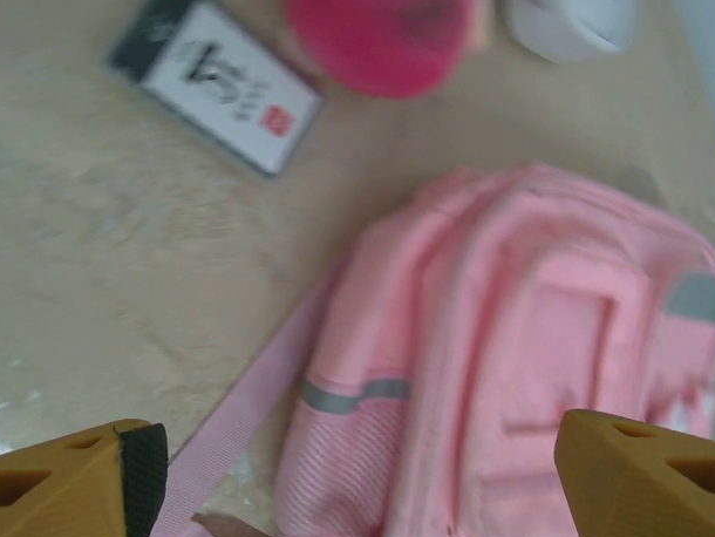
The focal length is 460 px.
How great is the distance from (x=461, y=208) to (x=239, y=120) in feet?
0.37

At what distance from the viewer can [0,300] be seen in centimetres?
17.6

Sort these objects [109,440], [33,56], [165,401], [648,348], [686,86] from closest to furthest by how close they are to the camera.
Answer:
[109,440]
[33,56]
[165,401]
[648,348]
[686,86]

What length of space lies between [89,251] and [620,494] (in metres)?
0.20

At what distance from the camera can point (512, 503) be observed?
216 mm

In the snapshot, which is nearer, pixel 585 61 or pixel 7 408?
pixel 7 408

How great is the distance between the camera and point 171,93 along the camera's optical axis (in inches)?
7.78

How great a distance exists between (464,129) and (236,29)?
0.15m

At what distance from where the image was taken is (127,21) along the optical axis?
188 millimetres

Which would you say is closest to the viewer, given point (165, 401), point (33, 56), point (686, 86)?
point (33, 56)

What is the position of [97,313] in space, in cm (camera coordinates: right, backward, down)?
(-11.1, -19.4, 1.9)

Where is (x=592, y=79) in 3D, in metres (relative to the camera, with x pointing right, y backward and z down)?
(0.175, -0.343, -0.141)

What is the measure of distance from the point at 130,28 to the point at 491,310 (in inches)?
7.77

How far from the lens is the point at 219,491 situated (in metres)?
0.23

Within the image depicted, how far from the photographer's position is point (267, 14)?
0.711 ft

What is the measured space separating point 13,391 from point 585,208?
0.28m

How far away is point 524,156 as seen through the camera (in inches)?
12.41

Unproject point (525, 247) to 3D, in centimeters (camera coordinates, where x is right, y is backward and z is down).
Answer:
(8.2, -22.4, -1.0)

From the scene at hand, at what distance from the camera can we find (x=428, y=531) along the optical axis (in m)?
0.20

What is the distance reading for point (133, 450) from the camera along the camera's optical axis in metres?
0.08

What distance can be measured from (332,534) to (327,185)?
0.17 meters

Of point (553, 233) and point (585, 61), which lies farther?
point (585, 61)
